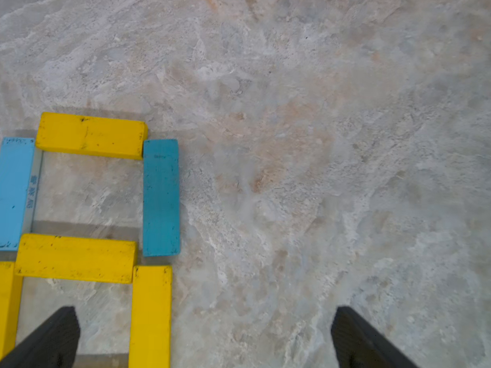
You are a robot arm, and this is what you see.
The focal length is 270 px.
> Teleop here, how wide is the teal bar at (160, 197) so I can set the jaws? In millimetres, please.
~30 millimetres
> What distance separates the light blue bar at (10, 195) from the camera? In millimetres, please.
~218 millimetres
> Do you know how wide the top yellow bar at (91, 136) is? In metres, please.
~0.032 metres
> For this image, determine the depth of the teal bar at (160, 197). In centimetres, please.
~22.1 centimetres
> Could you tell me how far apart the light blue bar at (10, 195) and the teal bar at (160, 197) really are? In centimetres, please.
~12.2 centimetres
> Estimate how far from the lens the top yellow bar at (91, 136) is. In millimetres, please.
~230 millimetres
